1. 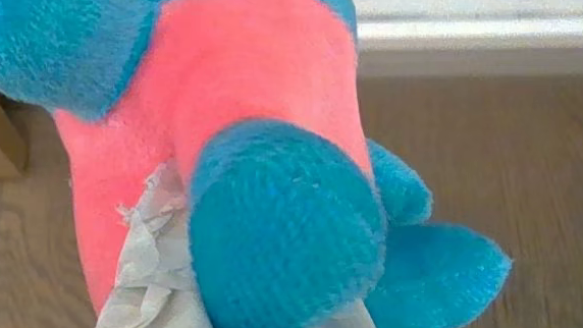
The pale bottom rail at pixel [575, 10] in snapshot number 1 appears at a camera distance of 76.0 cm.
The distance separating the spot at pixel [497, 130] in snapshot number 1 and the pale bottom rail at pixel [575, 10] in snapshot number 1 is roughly 14.1 cm.
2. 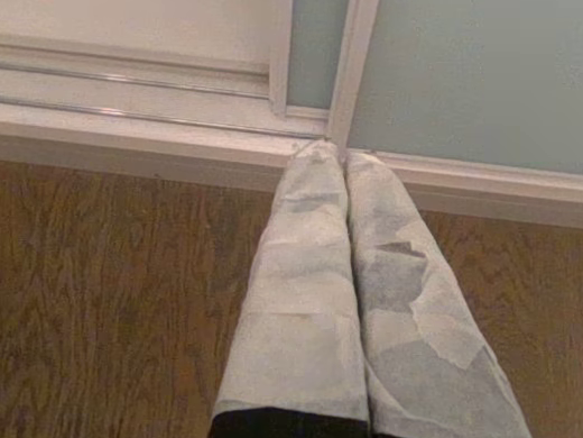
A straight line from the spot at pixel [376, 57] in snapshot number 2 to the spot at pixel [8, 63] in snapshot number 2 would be 38.6 cm long.
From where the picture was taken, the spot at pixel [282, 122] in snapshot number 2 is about 70.7 cm away.
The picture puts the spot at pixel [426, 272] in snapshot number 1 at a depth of 16.2 cm.
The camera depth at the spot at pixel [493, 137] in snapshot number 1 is 77.4 cm.
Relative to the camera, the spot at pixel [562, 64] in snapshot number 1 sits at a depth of 79.5 cm.
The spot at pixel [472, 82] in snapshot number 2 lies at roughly 57.2 cm from the camera.
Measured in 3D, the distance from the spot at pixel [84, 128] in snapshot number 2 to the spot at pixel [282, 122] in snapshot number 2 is 19.3 cm.
